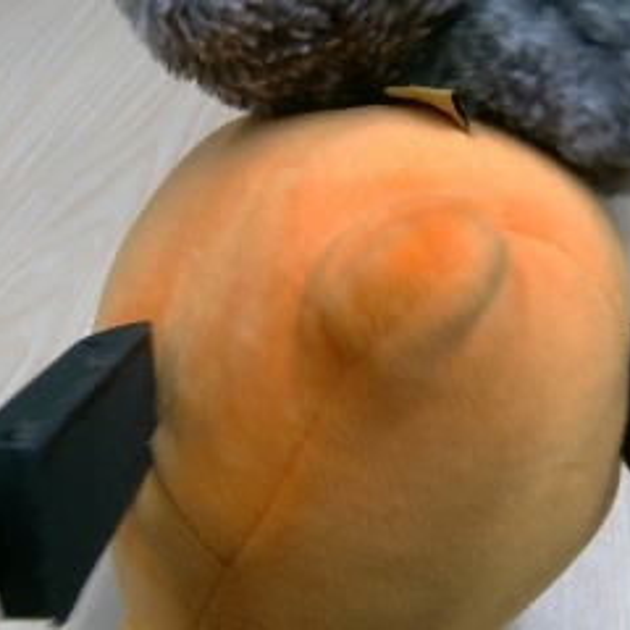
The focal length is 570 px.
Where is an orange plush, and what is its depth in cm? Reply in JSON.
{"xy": [368, 269], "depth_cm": 6.9}
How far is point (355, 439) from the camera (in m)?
0.074
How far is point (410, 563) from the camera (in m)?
0.076
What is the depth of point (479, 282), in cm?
6.9
